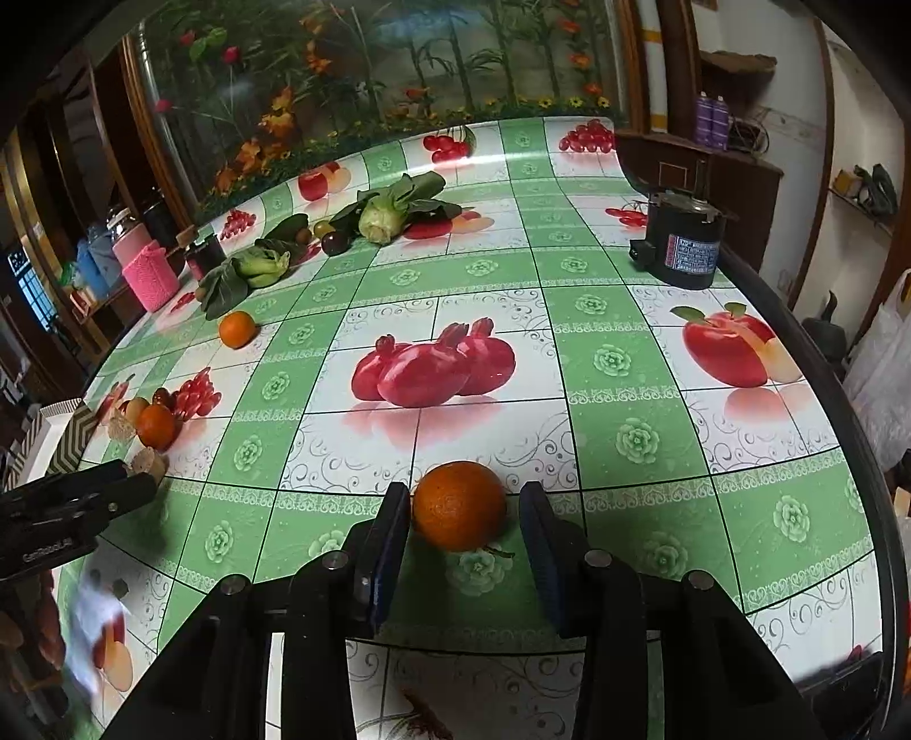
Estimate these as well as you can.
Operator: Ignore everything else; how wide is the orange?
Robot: 3.0 centimetres
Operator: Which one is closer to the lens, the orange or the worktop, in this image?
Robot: the orange
